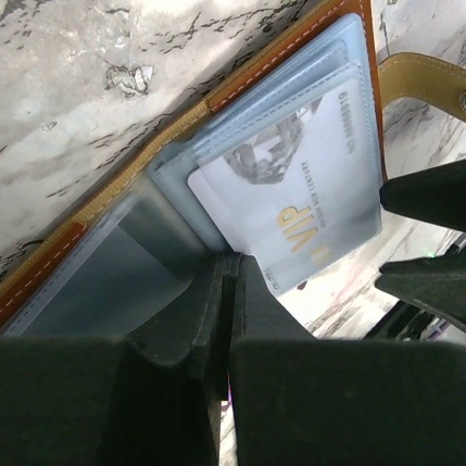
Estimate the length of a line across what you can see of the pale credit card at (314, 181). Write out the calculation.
Real size ~ 5.8 cm
Opposite edges: (228, 242), (375, 139)
Apparent size = sqrt((375 - 228)**2 + (242 - 139)**2) = 179 px
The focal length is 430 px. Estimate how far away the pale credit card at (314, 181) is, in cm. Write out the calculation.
Distance = focal length * real size / apparent size = 430 * 5.8 / 179 = 13.9 cm
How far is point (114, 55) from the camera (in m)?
0.09
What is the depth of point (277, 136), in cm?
11.7
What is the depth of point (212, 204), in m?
0.12
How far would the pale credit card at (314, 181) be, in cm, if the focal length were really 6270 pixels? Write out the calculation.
Distance = focal length * real size / apparent size = 6270 * 5.8 / 179 = 203.2 cm
